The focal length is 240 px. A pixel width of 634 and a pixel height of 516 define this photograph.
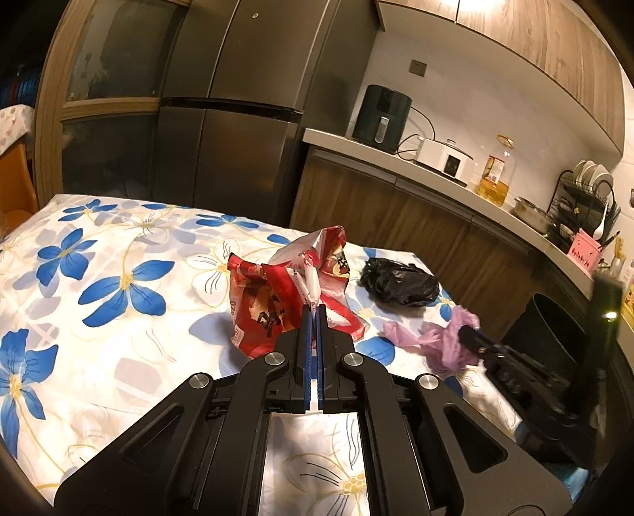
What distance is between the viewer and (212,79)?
64.6 centimetres

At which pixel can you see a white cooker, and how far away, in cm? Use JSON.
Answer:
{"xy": [446, 157], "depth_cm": 81.7}

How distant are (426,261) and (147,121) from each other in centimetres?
135.2

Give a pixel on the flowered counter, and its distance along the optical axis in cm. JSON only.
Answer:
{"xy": [119, 246], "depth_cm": 21.4}

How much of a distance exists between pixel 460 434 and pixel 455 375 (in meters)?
0.20

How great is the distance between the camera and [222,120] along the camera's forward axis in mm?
701

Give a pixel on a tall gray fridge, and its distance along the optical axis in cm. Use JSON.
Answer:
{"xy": [246, 103], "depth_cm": 65.5}

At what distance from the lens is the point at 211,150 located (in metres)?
0.76

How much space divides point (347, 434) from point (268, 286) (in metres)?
0.11

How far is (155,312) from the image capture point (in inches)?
6.53

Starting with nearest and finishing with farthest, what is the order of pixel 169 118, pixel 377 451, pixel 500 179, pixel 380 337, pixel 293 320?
pixel 377 451 → pixel 293 320 → pixel 380 337 → pixel 169 118 → pixel 500 179

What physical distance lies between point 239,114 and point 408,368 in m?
0.81

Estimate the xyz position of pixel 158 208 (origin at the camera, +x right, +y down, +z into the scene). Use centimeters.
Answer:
(-24.8, -7.1, 32.3)

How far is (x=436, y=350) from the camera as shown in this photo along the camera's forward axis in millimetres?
208

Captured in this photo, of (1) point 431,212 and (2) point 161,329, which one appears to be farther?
(1) point 431,212

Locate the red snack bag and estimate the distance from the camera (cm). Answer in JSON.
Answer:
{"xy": [277, 298], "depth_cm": 13.1}

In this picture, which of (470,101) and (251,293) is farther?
(470,101)

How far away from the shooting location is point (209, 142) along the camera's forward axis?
750 millimetres

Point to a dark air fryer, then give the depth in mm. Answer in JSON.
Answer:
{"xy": [382, 113], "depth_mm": 892}

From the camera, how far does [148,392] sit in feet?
0.36

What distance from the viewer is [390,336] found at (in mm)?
217

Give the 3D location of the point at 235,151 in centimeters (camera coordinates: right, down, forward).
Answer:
(-26.3, -34.0, 73.3)

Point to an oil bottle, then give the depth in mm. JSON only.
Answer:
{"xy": [495, 171], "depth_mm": 827}
